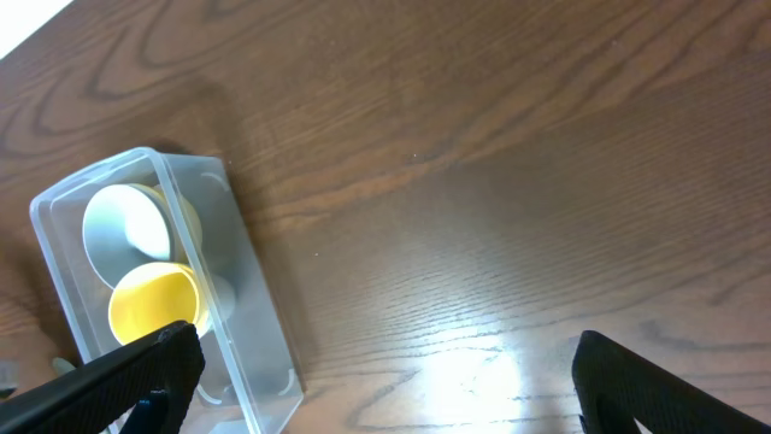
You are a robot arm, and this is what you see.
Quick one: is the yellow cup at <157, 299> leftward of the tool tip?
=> Yep
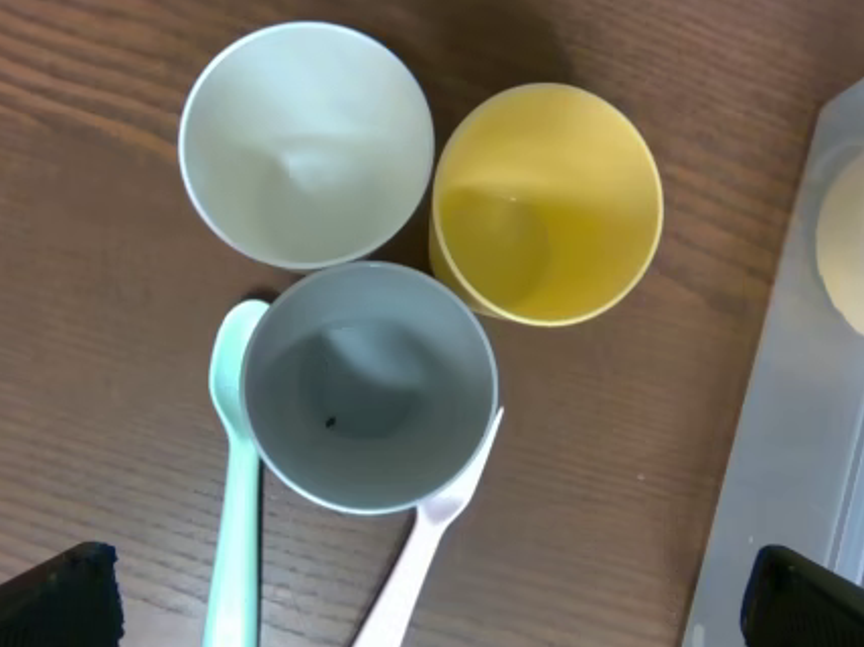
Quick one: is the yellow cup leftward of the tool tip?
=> Nope
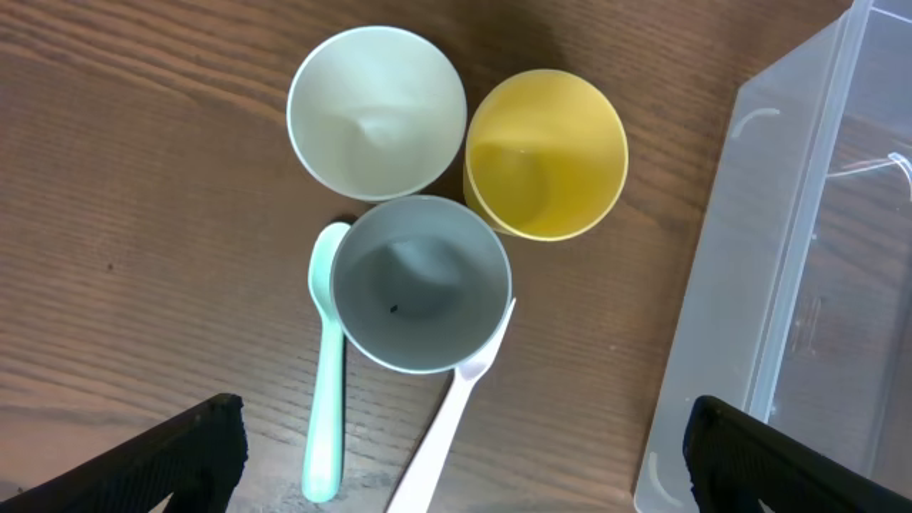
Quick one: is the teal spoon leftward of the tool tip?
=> Yep
